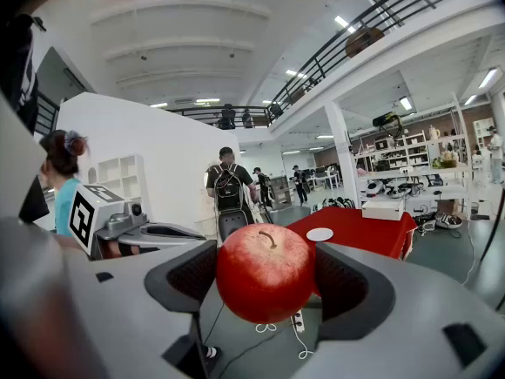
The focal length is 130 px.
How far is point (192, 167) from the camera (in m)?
2.037
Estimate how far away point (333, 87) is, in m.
2.128
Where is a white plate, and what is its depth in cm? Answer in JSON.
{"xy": [319, 234], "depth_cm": 71.7}
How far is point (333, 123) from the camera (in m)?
2.400
